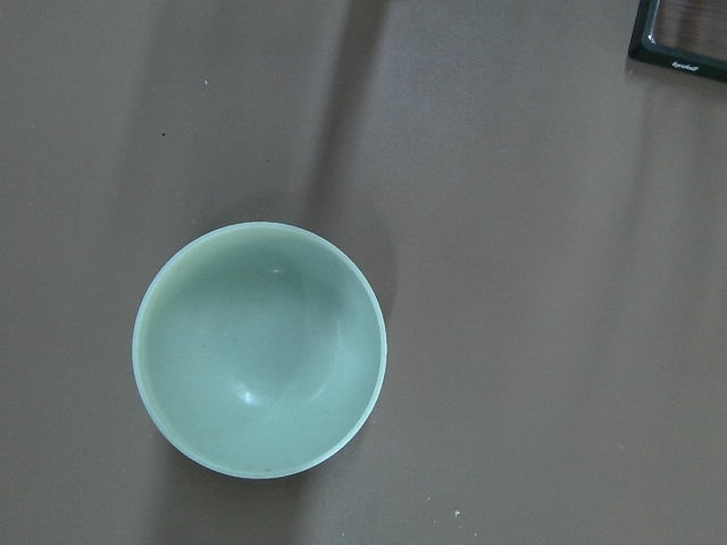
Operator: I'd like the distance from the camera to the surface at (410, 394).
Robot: Approx. 33.5 centimeters
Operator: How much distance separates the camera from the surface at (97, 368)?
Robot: Approx. 33.8 centimeters
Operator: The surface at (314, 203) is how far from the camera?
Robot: Approx. 34.1 centimeters
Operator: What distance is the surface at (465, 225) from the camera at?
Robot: Approx. 33.8 centimeters
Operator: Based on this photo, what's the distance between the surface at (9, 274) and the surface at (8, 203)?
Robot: Approx. 4.6 centimeters
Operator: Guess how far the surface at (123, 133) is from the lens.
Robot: Approx. 34.3 centimeters
